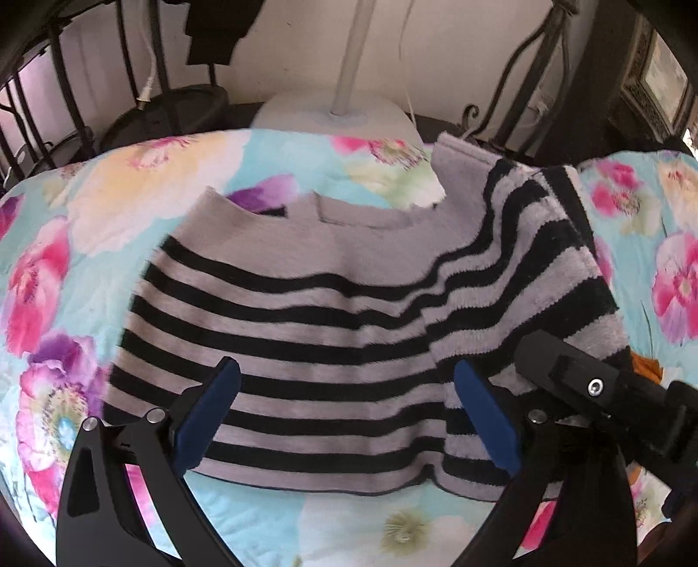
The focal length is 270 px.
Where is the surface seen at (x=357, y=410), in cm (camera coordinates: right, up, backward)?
(0.8, -9.5, -18.8)

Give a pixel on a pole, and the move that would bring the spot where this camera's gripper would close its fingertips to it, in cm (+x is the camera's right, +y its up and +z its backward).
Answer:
(352,59), offset (1.0, 43.5, -22.0)

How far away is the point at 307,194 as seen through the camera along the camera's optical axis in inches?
9.92

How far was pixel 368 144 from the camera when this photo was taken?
29.9cm

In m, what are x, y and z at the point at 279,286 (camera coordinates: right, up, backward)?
(-0.056, -0.001, -0.217)

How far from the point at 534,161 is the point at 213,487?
95.8cm

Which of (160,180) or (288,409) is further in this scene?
(160,180)

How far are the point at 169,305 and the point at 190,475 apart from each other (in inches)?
5.36

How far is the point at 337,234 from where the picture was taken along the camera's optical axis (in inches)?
9.64

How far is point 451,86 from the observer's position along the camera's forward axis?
0.537 meters

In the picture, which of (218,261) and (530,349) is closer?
(530,349)

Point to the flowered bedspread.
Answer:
[109, 196]

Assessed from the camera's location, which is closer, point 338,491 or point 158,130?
point 338,491

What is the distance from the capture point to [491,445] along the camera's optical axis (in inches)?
2.77

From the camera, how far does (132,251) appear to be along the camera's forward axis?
0.661 ft

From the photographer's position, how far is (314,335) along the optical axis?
8.15 inches

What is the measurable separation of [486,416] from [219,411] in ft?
0.323

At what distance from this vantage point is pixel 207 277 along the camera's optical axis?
200mm

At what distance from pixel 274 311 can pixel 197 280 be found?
7.1 cm
